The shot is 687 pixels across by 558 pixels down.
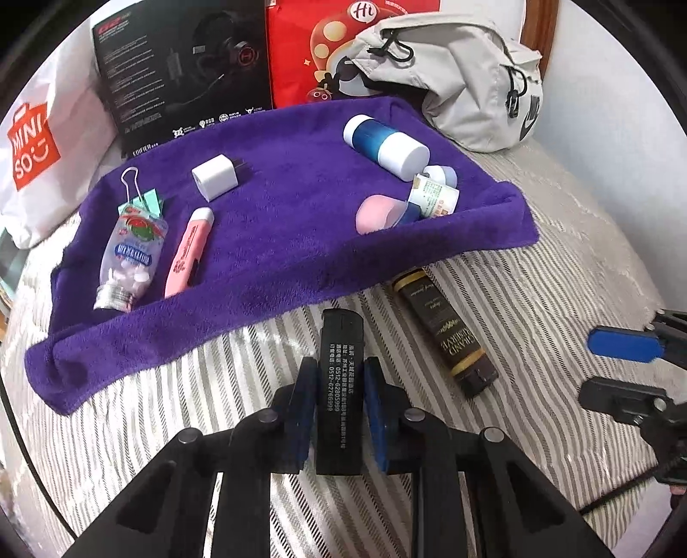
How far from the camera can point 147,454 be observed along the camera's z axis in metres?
0.10

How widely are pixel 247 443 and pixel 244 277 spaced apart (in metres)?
0.07

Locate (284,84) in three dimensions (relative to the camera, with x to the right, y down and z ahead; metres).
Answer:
(-0.067, -0.262, 0.240)

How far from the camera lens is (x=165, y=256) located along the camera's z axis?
0.507 feet

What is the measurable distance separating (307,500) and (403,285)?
122 millimetres

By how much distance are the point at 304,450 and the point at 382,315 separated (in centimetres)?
8.7

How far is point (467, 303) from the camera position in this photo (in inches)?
5.82

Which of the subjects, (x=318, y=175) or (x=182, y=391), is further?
(x=318, y=175)

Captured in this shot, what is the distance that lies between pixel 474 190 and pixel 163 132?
358mm

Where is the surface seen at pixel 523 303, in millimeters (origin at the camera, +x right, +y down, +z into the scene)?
(126, 4, 149)

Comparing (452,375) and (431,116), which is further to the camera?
(431,116)

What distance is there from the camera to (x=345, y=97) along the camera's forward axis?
269mm

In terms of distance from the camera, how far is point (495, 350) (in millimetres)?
132

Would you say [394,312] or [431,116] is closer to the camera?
[394,312]

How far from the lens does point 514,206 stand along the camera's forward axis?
0.14 meters

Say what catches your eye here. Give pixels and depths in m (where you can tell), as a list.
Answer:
- clear pill bottle (129,258)
- grey-and-white striped quilt (537,301): 0.150 m
- purple plush towel (301,241): 0.162 m
- white plug adapter (215,177): 0.170 m
- mint binder clip (144,200): 0.164 m
- blue-and-white jar (384,144): 0.181 m

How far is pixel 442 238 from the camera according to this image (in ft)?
0.45

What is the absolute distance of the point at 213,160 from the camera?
17.2cm
